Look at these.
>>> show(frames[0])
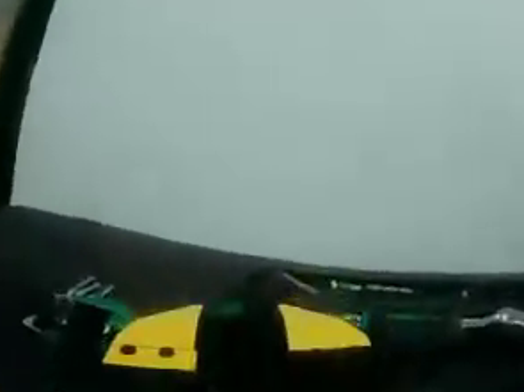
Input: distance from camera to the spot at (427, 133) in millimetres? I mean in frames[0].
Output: around 653mm
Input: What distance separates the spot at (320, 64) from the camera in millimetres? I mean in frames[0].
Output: around 639mm
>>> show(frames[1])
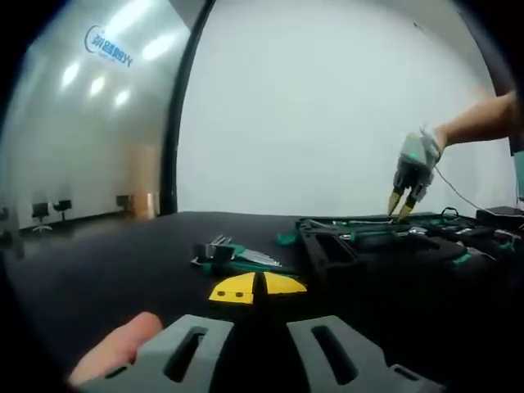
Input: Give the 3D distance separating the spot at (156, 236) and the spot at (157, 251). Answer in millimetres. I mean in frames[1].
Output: around 93mm
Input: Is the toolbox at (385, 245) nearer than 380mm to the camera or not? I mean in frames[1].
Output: yes
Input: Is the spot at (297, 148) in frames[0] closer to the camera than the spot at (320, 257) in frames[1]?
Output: no
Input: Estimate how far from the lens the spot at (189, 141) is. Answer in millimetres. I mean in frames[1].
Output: around 648mm
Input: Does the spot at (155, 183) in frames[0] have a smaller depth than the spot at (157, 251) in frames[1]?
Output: no
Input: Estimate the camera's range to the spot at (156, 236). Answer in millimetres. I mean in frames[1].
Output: around 304mm
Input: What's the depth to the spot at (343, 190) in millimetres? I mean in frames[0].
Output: around 650mm
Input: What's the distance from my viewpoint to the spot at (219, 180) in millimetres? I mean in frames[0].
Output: around 641mm
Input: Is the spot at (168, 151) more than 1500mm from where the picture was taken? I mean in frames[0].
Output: no
